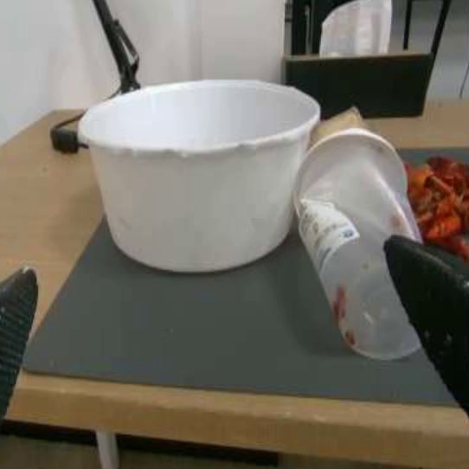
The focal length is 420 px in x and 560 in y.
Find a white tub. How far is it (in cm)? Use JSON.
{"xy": [197, 158], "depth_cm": 30.8}
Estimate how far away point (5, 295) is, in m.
0.10
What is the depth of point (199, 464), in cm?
112.4
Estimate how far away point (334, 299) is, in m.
0.26
